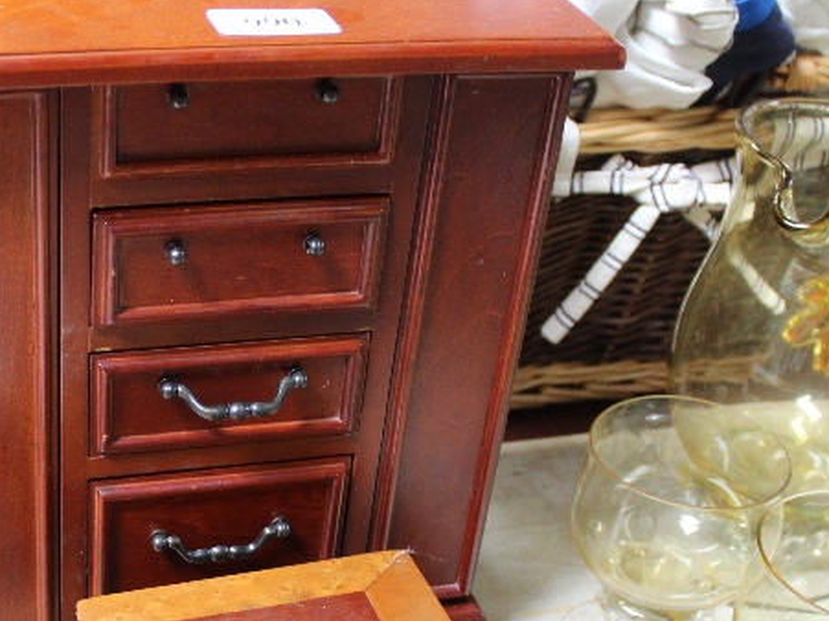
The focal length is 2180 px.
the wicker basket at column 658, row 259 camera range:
99.8 cm.
